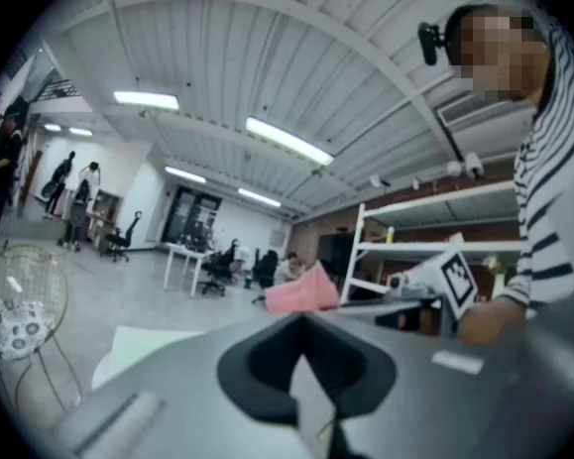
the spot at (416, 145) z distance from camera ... 1.409m
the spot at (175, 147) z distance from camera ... 2.956m
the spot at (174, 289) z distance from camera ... 2.123m
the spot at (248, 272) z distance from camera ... 5.197m
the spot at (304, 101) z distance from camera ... 1.469m
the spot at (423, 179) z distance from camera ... 1.527m
